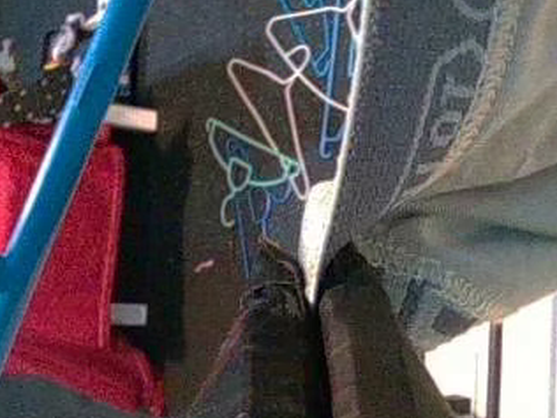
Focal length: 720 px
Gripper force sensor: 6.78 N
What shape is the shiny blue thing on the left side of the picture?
It is a long, straight bar that runs diagonally.
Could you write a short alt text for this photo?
A dark gripper reaches toward the edge of a grey garment, with colourful objects scattered below.
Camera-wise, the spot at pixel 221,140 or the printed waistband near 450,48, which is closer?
The printed waistband near 450,48
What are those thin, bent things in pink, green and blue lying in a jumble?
Clothes hangers
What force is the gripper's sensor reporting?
6.78 N
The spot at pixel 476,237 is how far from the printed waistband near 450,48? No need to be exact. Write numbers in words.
Five centimetres
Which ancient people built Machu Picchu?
Machu Picchu was built by the Inca.
